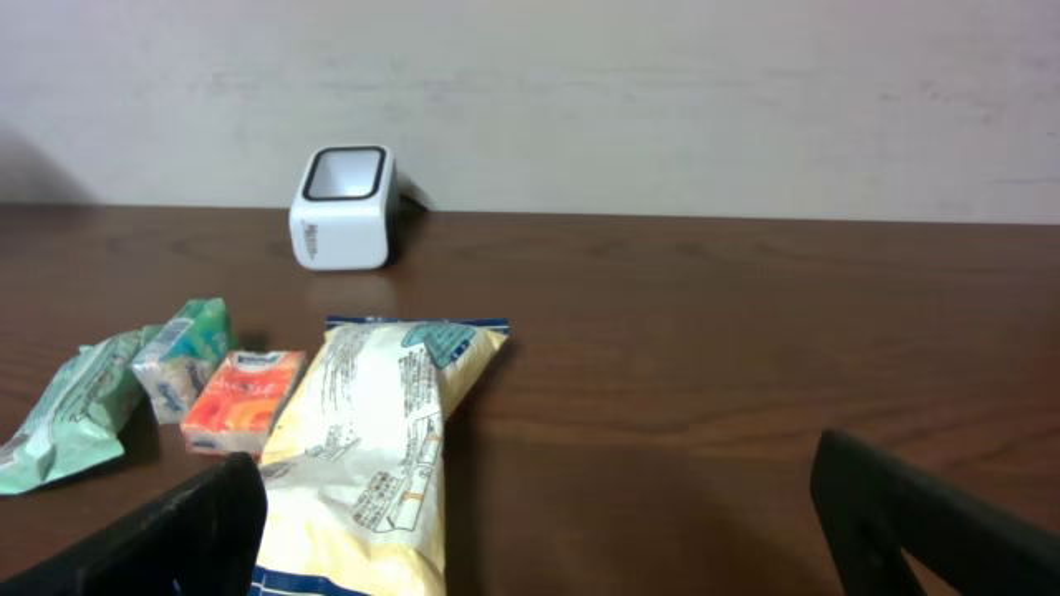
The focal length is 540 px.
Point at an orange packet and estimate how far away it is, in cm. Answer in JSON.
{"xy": [226, 422], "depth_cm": 30.2}
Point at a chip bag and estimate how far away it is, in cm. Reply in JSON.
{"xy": [351, 457], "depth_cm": 26.2}
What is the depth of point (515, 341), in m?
0.409
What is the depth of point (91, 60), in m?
0.580
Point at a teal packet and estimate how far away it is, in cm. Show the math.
Location: (178, 358)
Opposite edges: (150, 397), (226, 309)
Apparent size = sqrt((226 - 150)^2 + (397 - 309)^2) = 116 px
Physical size ≈ 7.2 cm
Distance = focal length * physical size / apparent size = 540 * 7.2 / 116 = 33.5 cm
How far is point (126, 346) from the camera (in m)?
0.349
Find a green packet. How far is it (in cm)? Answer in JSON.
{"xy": [63, 441], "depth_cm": 29.1}
